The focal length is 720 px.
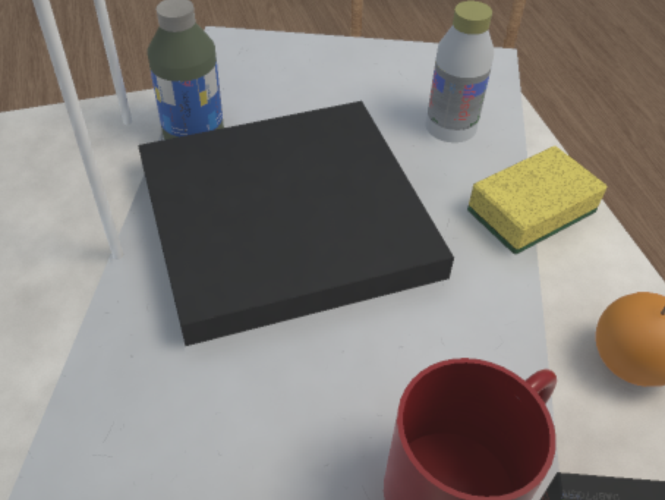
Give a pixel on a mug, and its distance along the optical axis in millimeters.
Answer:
(467,452), 462 millimeters

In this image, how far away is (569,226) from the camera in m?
0.60

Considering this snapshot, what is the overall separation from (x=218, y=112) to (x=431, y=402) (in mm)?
339

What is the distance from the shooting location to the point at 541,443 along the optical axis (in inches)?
15.47

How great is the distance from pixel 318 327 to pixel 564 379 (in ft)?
0.57

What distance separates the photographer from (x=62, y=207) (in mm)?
599

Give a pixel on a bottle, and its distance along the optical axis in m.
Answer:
(460, 74), 0.606 m

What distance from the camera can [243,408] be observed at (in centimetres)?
48.1

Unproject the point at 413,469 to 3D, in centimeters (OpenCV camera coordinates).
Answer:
(4.1, 11.1, 36.8)

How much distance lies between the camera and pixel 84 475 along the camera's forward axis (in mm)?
446

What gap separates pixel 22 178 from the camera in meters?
0.62

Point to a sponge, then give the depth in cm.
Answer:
[535, 198], 57.4 cm

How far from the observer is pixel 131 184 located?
620mm

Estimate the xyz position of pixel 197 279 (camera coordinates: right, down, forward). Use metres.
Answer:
(-0.098, 0.021, 0.516)

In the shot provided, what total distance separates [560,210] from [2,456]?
0.44 meters

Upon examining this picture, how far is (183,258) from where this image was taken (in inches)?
20.80

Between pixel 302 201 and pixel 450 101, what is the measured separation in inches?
6.59
